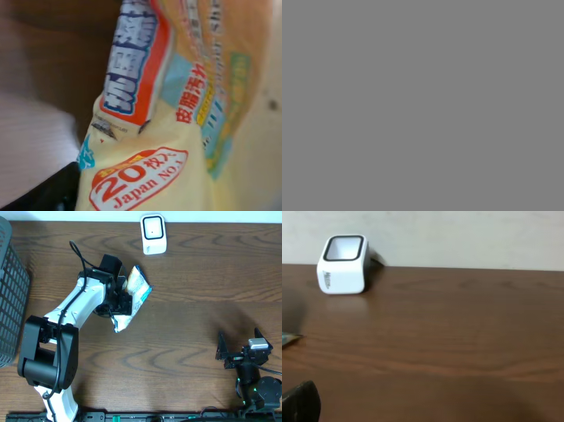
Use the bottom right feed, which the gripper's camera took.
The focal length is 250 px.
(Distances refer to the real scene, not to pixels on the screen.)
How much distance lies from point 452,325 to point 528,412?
17.7 centimetres

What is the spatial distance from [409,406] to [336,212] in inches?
18.53

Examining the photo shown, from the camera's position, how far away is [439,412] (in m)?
0.278

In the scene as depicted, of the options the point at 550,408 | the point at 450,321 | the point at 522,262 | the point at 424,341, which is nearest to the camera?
the point at 550,408

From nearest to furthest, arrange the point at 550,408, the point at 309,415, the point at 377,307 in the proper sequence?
the point at 309,415
the point at 550,408
the point at 377,307

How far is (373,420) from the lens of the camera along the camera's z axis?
27.7 centimetres

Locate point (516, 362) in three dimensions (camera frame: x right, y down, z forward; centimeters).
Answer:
(12.6, 6.2, 33.4)

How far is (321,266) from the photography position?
0.483 m

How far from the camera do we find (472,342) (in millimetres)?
372

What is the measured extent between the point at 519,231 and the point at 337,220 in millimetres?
409

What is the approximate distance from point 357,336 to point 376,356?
0.187 ft

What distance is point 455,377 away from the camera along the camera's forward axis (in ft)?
1.045

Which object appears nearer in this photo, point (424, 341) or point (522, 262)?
point (424, 341)

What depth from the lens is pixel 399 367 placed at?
338 millimetres

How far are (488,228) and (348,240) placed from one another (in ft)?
0.977

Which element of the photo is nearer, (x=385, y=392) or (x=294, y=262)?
(x=385, y=392)

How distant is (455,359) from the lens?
0.345 meters

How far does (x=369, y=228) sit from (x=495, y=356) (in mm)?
411

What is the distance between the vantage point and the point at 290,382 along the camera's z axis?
0.328 m

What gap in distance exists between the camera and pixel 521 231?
0.526 meters

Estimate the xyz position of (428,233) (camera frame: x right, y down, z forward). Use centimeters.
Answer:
(1.3, -18.8, 56.2)

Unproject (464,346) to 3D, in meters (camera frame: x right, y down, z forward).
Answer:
(0.060, 0.044, 0.365)

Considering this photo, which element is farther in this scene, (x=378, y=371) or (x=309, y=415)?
(x=378, y=371)
